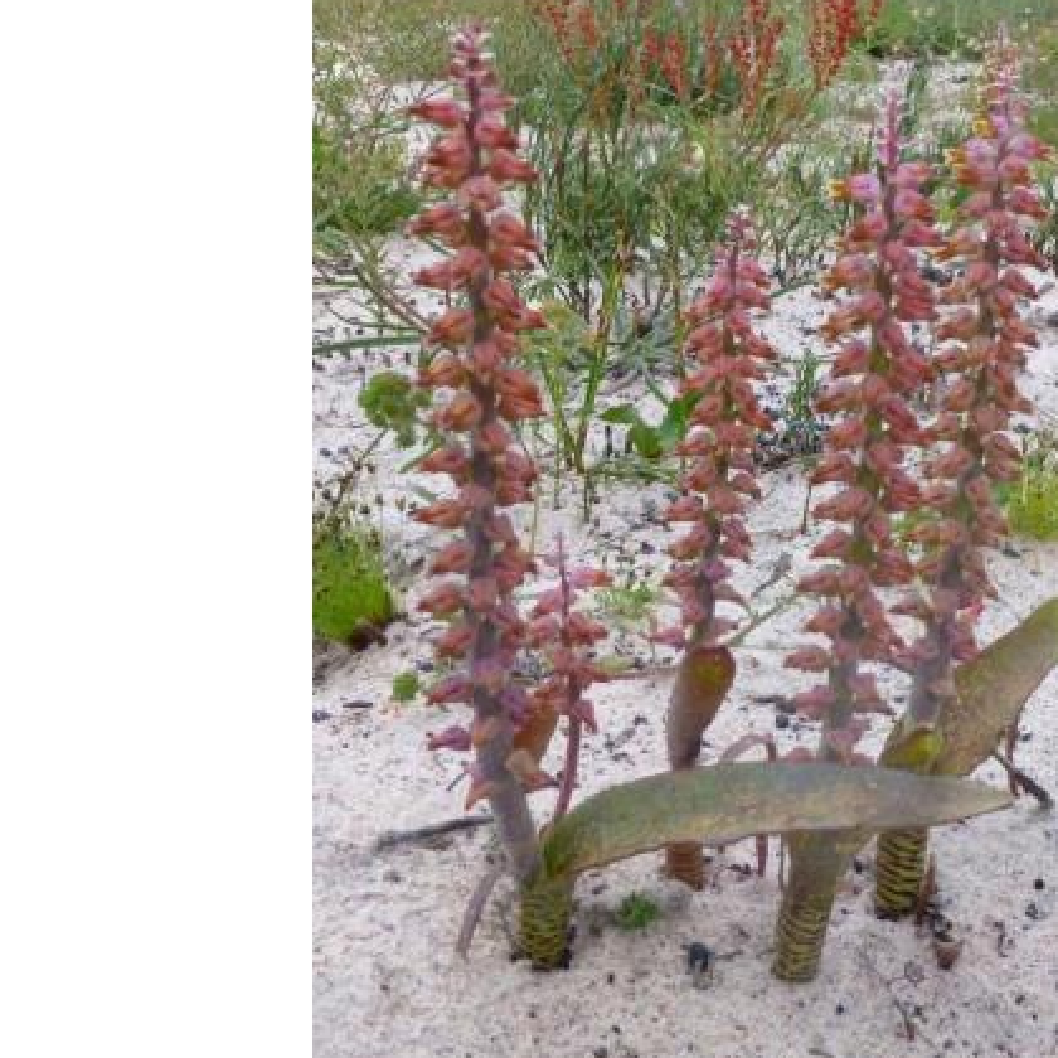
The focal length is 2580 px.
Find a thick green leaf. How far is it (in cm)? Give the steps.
Location: (754, 807)
Opposite edges: (547, 832), (1001, 792)
Apparent span = √((1001 - 547)² + (832 - 792)²) = 456 px
True span ≈ 13.0 cm
Depth = focal length · true span / apparent span = 2580 · 13.0 / 456 = 73.6 cm
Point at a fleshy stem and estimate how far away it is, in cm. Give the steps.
Location: (862, 497)
Opposite edges: (802, 981), (893, 96)
Apparent span = √((893 - 802)² + (981 - 96)²) = 890 px
True span ≈ 26.1 cm
Depth = focal length · true span / apparent span = 2580 · 26.1 / 890 = 75.7 cm
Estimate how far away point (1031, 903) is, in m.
0.853
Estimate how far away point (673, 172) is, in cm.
101.4
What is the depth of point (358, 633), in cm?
89.7
